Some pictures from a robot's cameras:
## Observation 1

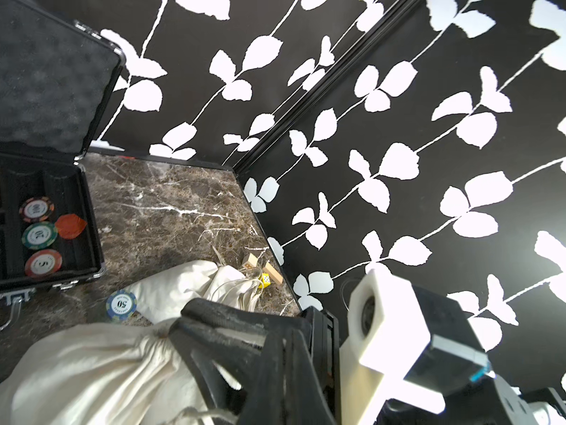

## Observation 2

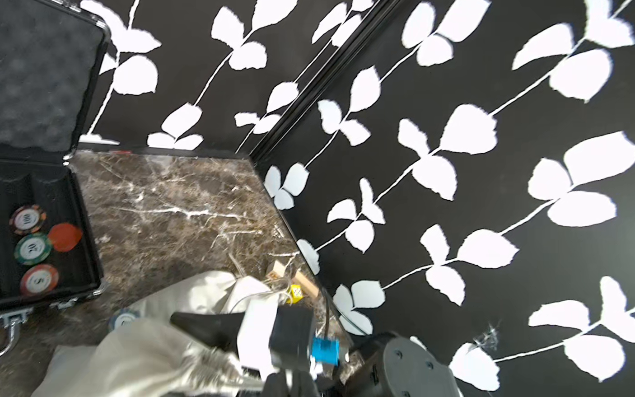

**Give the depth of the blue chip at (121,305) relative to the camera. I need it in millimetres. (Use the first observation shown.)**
approximately 347 millimeters

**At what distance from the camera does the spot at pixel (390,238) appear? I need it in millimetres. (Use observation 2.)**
approximately 777 millimeters

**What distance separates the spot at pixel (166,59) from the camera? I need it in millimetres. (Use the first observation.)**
approximately 456 millimeters

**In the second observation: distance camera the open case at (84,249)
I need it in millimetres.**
approximately 398 millimeters

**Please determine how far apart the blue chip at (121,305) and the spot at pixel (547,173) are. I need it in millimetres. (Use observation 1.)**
approximately 864 millimeters

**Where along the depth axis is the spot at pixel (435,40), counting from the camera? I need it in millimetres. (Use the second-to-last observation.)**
approximately 611 millimeters

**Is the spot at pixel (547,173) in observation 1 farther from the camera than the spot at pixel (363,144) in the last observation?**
no

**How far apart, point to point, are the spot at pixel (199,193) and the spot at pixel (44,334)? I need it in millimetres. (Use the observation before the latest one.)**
approximately 425 millimeters

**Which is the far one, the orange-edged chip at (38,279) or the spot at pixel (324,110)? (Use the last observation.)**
the spot at pixel (324,110)

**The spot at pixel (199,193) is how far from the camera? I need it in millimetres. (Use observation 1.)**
approximately 688 millimeters

